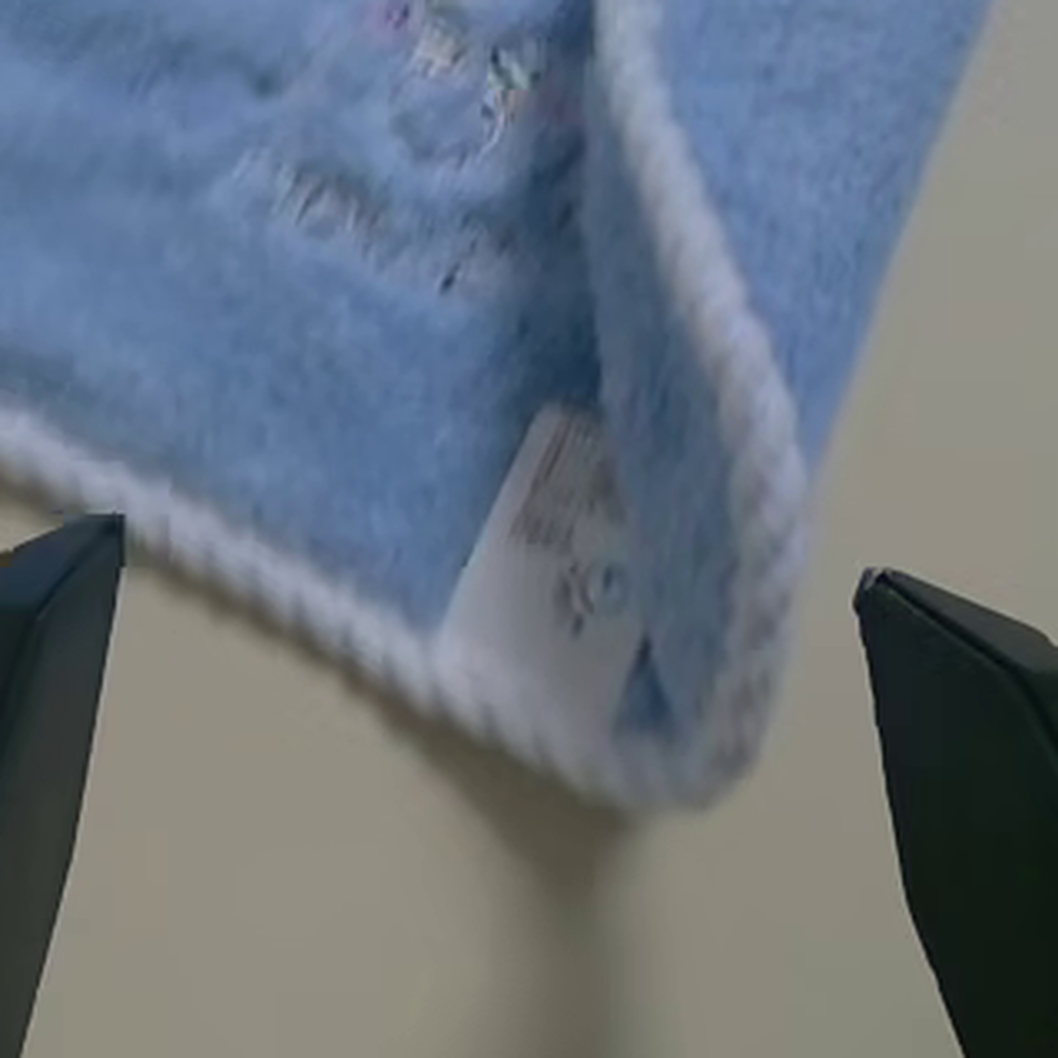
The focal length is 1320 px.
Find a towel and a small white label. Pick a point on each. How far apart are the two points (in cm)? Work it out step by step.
Towel: pixel (349, 147), depth ≈ 17.8 cm
Small white label: pixel (548, 605), depth ≈ 16.1 cm
Offset across the image ≈ 6.6 cm
Depth offset = 17.8 − 16.1 = 1.7 cm
Distance = √(offset across the image² + depth offset²) = √(6.6² + 1.7²) = 6.8 cm
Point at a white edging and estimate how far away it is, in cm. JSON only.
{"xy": [8, 439], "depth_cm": 16.9}
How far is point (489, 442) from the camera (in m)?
0.167
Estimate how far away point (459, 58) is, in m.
0.180
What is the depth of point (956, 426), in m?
0.178
